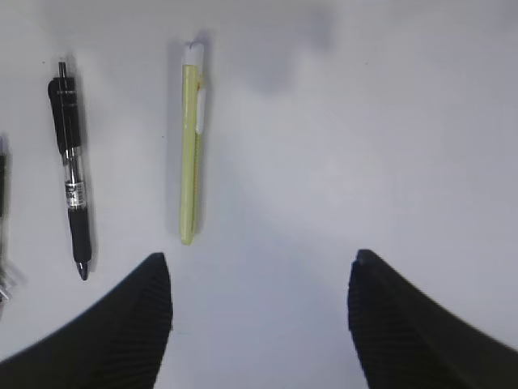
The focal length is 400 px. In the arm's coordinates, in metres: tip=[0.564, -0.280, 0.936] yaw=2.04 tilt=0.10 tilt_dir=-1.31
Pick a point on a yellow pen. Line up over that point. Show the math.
Yellow pen: at (193, 88)
Going straight down, the gripper lands at: (275, 132)
Offset right in the picture ≈ -0.048 m
Offset up in the picture ≈ 0.028 m
Picture right, in the arm's axes = (cos(yaw), sin(yaw)) = (cos(2.04), sin(2.04)) = (-0.452, 0.892)
Picture up, in the arm's axes = (-sin(yaw), cos(yaw)) = (-0.892, -0.452)
Move = offset right × picture right + offset up × picture up = -0.048 × (-0.452, 0.892) + 0.028 × (-0.892, -0.452) = (-0.003, -0.055) m
Goal = tip + move = (0.564, -0.280) + (-0.003, -0.055) = (0.561, -0.335) m
Distance to move = √((-0.003)² + (-0.055)²) = 0.055 m
Already lined up (within 0.02 m)? 0.055 ≥ 0.02, so no
